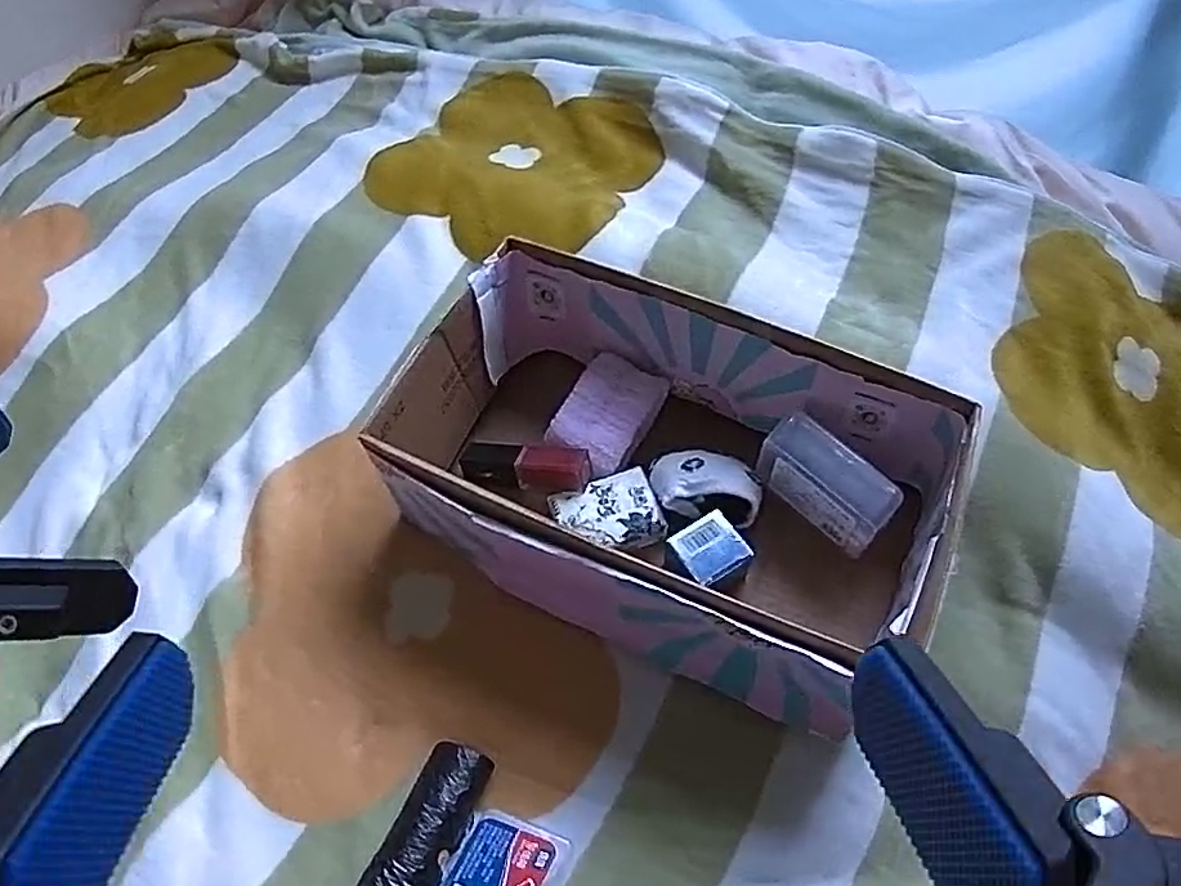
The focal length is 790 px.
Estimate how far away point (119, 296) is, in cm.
63.3
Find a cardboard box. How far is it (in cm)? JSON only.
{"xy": [782, 641], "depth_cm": 34.7}
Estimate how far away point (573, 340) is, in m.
0.54
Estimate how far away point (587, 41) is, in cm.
77.7
